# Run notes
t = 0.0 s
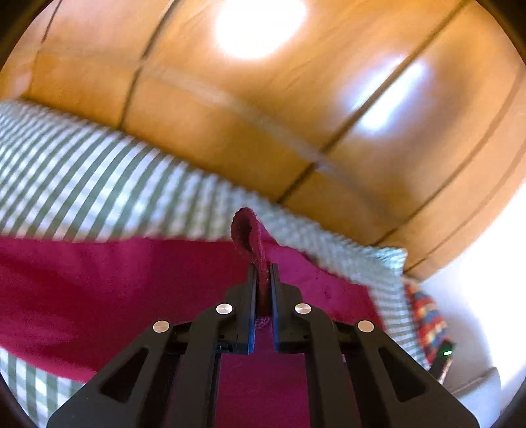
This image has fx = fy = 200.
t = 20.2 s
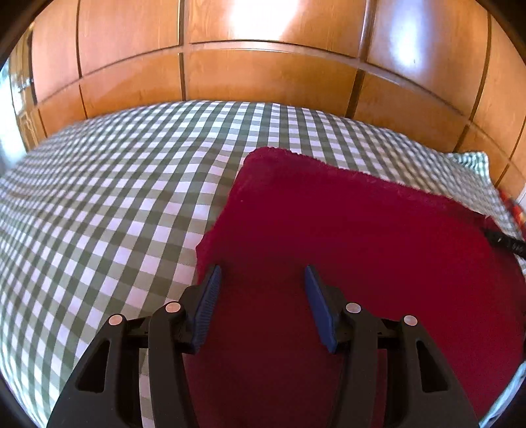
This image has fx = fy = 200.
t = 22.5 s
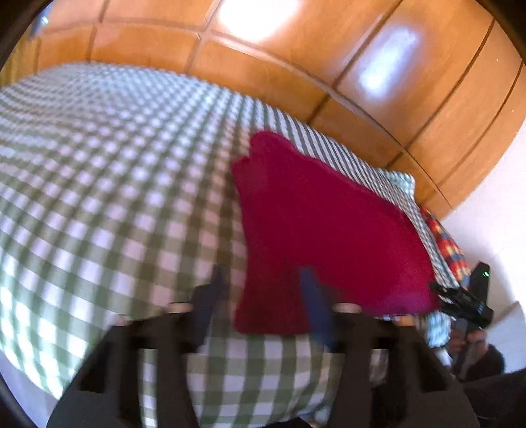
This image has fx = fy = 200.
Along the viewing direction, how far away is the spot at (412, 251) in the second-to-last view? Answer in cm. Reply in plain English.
The distance from the camera to the spot at (412, 251) in the second-to-last view comes out to 14.5 cm.
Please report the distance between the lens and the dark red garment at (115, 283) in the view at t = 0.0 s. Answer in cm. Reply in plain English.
Looking through the camera, the dark red garment at (115, 283) in the view at t = 0.0 s is about 15.9 cm away.
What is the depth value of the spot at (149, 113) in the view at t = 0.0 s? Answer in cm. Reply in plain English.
The distance from the camera to the spot at (149, 113) in the view at t = 0.0 s is 31.5 cm.
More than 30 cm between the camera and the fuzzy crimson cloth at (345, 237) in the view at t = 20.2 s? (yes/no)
No
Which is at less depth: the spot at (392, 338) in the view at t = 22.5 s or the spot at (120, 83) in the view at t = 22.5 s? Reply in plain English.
Looking at the spot at (392, 338) in the view at t = 22.5 s and the spot at (120, 83) in the view at t = 22.5 s, the camera sits closer to the spot at (392, 338) in the view at t = 22.5 s.
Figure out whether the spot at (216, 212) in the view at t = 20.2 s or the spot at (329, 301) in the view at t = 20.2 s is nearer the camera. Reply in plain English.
Between the spot at (329, 301) in the view at t = 20.2 s and the spot at (216, 212) in the view at t = 20.2 s, the one more in the foreground is the spot at (329, 301) in the view at t = 20.2 s.
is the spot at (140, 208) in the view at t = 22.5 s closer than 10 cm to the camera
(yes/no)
No
